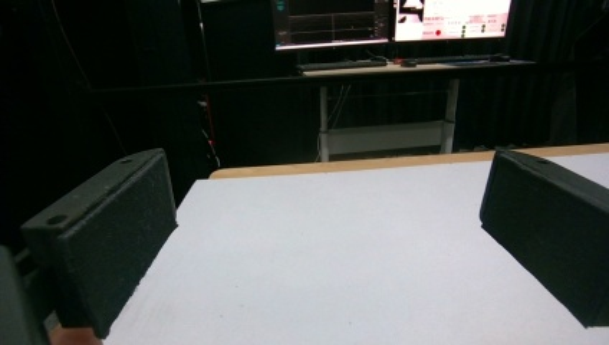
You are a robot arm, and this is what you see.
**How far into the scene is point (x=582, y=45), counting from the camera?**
1.300 m

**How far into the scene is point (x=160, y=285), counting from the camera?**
0.274 m

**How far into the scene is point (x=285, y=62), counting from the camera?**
1.939 m

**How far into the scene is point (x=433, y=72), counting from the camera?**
1.252 m

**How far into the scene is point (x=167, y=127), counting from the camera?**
1.446 m

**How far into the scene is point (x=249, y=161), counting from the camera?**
2.282 m

